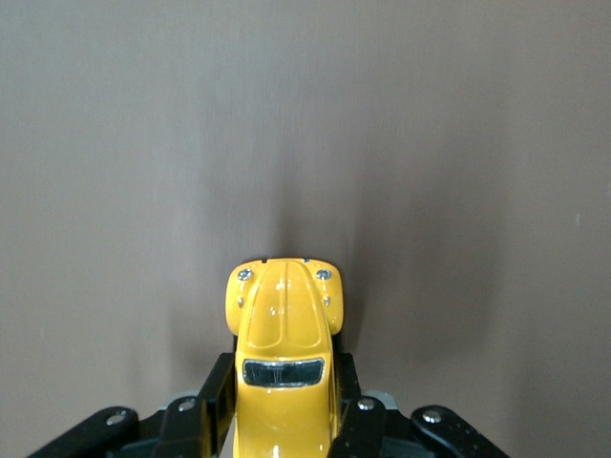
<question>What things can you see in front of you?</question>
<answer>I can see a yellow toy car between black gripper fingers, with a plain grey surface behind them.</answer>
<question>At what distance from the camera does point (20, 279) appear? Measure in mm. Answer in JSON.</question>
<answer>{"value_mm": 159}</answer>
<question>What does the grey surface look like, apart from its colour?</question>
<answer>Smooth, with soft blurry shadows</answer>
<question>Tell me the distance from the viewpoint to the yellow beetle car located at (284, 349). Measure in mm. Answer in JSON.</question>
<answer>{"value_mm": 133}</answer>
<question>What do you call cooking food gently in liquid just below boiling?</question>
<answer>Simmering</answer>
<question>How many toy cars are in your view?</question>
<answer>There is one toy car in view.</answer>
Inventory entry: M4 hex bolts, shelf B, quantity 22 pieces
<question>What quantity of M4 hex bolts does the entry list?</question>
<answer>The entry lists 22 pieces.</answer>
